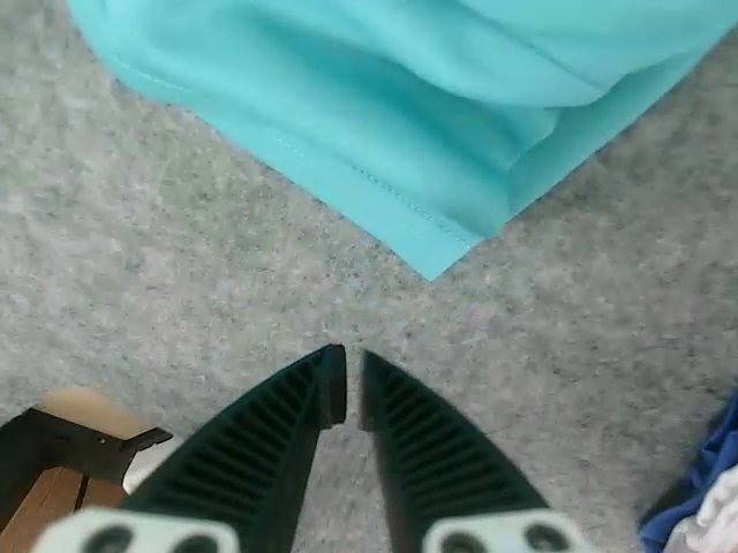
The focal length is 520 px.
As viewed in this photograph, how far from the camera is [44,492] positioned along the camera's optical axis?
0.884 ft

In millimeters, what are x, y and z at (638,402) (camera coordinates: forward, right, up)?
(199, 99, -48)

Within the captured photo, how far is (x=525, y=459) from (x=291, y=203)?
15.3cm

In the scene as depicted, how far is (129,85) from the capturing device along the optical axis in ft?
0.472

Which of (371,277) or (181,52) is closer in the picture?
(181,52)

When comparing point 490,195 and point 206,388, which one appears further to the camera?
point 206,388

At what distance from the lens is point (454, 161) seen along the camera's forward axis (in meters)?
0.130

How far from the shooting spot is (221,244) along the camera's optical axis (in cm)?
17.6

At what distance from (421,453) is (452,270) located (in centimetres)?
8.7

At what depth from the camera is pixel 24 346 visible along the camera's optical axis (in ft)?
0.726

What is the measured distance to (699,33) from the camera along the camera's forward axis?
114mm

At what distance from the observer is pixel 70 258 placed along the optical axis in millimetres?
189

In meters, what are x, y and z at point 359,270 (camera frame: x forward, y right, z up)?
(0.176, -0.007, 0.002)

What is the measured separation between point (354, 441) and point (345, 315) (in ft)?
0.234

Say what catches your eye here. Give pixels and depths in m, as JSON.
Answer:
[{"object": "wood block", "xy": [44, 509], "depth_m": 0.267}]

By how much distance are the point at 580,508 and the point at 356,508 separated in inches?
4.26

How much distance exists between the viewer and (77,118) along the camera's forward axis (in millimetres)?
156

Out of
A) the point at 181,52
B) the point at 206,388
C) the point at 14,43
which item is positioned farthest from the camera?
the point at 206,388
